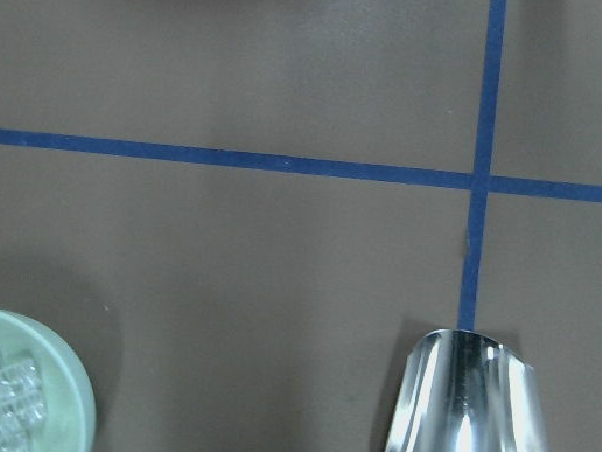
Could you estimate how far pixel (529, 444) is from the camera? Use centimetres.
Somewhere near 30.5 cm.
Find the distance between pixel (466, 233) and pixel (93, 55). Use centimetres.
Looks like 25.9 cm.
the depth at pixel (508, 340)? Use centimetres.
Depth: 32.7 cm.
what depth is pixel (93, 55) at
Use centimetres.
About 34.1 cm.
Depth estimate for pixel (466, 233), please. Use centimetres.
Approximately 32.9 cm.
How much distance separates the camera from pixel (12, 168)? Use centimetres.
I'd estimate 34.3 cm.
Distance of pixel (473, 222) from the lens? Use centimetres.
It's 32.8 cm away.
